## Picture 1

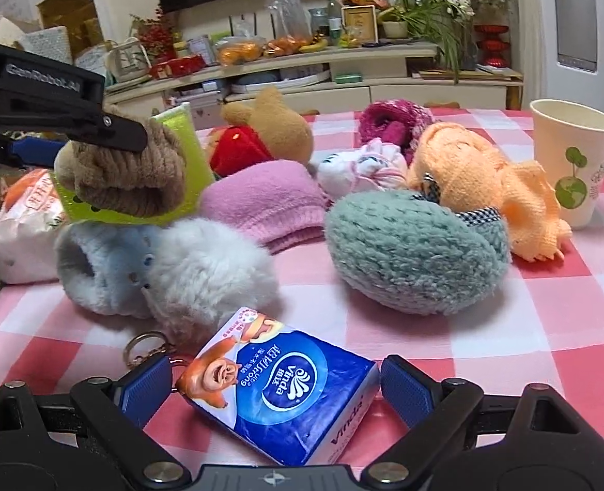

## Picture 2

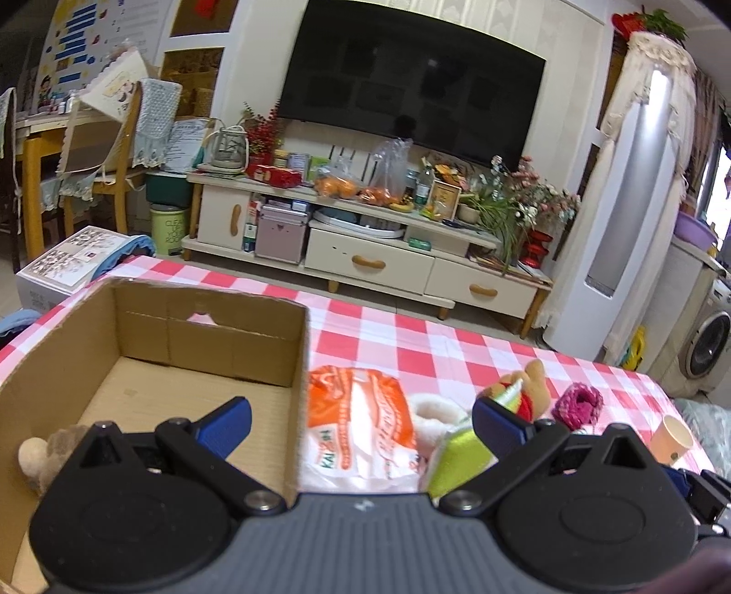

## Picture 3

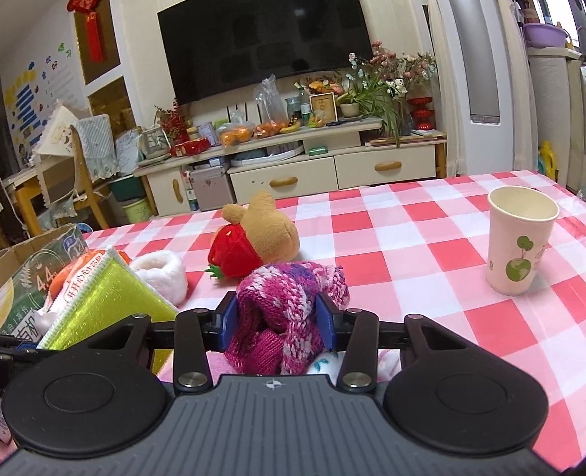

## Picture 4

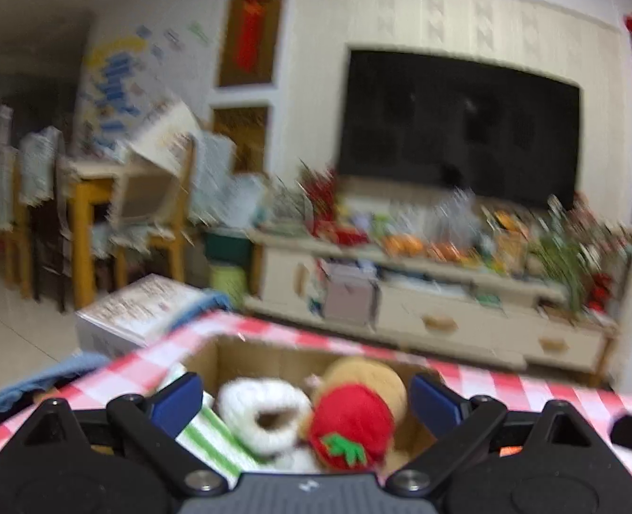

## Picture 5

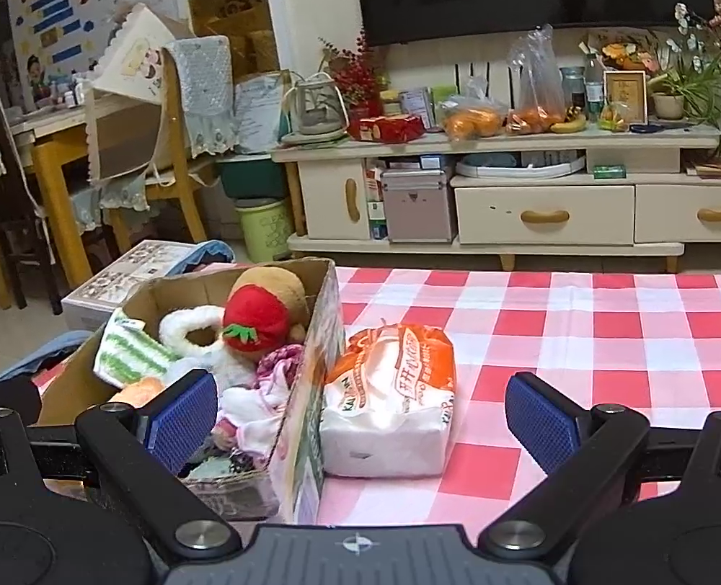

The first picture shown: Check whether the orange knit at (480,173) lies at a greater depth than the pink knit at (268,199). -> nope
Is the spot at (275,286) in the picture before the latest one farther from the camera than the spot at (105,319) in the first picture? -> yep
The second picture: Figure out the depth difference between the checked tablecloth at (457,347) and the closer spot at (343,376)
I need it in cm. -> ~24.0 cm
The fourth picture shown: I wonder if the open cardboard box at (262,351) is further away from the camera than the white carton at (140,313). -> nope
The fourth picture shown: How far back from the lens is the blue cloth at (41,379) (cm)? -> ~31.2 cm
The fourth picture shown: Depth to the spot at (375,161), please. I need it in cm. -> ~162.4 cm
